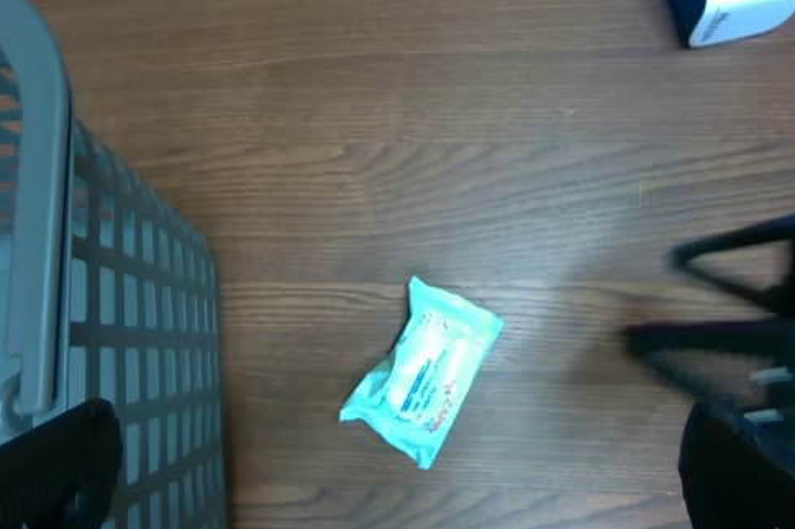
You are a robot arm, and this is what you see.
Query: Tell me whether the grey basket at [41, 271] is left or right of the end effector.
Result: left
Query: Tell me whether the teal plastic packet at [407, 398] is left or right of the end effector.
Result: right
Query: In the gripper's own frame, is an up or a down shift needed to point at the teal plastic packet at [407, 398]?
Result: down
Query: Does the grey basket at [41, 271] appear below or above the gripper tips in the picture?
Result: above
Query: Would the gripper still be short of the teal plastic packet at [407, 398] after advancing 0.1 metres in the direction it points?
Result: yes
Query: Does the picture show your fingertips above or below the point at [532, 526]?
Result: above
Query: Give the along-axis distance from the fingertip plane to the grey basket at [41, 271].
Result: ~78 millimetres
